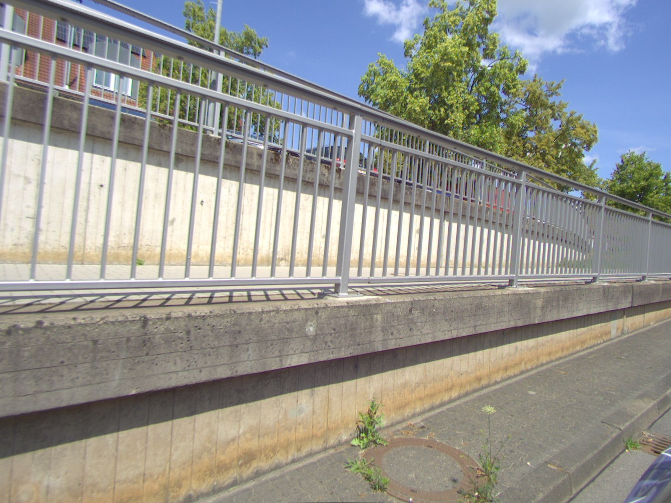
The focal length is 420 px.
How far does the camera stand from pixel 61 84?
1807 mm

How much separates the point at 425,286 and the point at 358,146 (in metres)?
1.56

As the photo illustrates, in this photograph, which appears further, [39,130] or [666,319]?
[666,319]

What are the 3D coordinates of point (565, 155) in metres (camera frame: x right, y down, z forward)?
(12.77, -5.12, 22.94)

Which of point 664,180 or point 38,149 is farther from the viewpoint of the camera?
point 664,180

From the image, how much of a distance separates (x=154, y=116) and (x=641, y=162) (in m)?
38.0

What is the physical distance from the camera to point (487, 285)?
4390mm

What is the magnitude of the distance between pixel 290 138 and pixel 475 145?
198 centimetres

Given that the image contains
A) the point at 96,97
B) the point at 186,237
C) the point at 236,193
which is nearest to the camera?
the point at 96,97

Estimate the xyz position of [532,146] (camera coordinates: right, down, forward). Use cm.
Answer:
(1063, -544, 2232)

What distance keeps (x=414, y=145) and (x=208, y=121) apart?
1663mm

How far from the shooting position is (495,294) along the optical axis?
3.84 m

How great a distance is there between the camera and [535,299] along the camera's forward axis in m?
4.36

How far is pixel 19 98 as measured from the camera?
1714mm

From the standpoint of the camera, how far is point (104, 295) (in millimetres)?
2274

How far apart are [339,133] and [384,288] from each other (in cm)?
134

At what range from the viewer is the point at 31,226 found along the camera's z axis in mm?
4664

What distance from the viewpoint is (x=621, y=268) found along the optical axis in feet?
21.7

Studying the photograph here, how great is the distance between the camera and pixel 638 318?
22.6 ft

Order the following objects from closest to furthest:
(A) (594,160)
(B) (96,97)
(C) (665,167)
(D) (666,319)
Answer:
(B) (96,97)
(D) (666,319)
(A) (594,160)
(C) (665,167)

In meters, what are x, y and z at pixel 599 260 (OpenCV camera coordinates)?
(3.81, 0.13, 5.97)

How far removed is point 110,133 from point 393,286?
3.86 m

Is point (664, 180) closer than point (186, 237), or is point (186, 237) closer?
point (186, 237)
